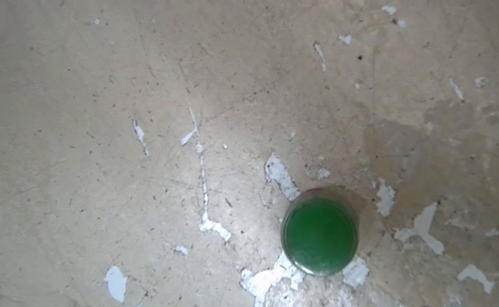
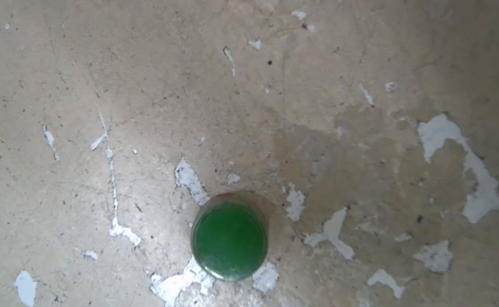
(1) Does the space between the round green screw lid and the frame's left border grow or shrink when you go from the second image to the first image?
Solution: grow
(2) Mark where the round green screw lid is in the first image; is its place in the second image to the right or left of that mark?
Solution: left
